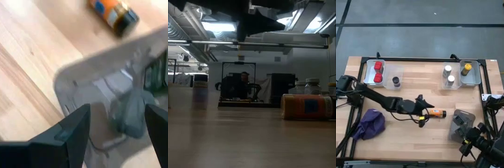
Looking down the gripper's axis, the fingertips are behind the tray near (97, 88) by 15.6cm.
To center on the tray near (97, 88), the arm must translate left.
